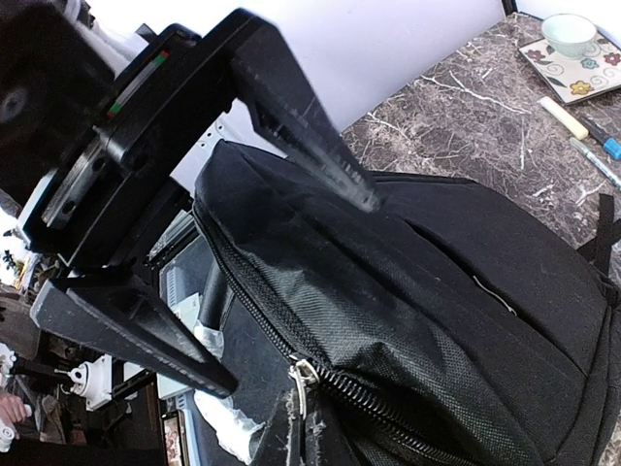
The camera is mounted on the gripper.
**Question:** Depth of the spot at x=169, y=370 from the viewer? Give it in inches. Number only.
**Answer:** 4.1

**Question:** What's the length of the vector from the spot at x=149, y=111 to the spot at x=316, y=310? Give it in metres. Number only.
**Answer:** 0.082

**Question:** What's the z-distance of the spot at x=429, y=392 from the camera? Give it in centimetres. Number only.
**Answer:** 8.5

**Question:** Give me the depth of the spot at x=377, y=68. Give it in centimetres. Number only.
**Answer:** 69.4

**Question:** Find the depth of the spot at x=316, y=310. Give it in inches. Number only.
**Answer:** 4.1

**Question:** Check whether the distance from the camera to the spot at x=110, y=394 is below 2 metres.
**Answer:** yes

